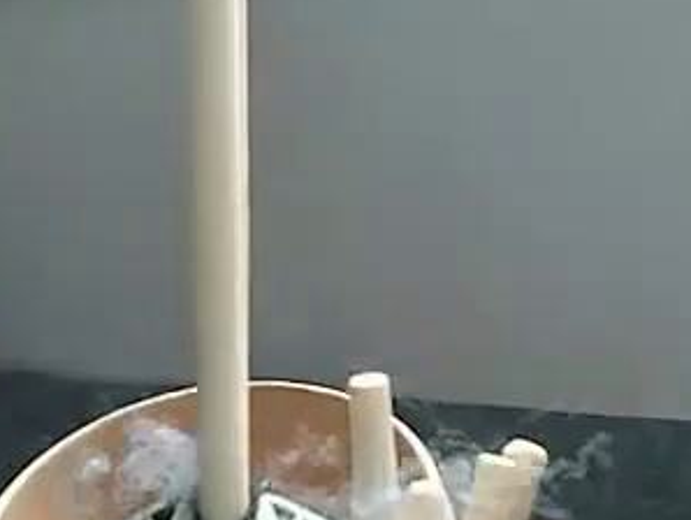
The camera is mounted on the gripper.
The distance from the camera to the spot at pixel x=96, y=103 comes out to 19.4 inches.
From the viewpoint of this photo, the spot at pixel x=513, y=258 is 18.7 inches away.
Comparing the spot at pixel x=45, y=186 with the spot at pixel x=381, y=75, the nearer to the camera is the spot at pixel x=381, y=75.
From the camera's viewpoint, the closer of the spot at pixel x=330, y=347 and the spot at pixel x=597, y=500 is the spot at pixel x=597, y=500.
The range from the camera to the spot at pixel x=367, y=87 is 17.9 inches.
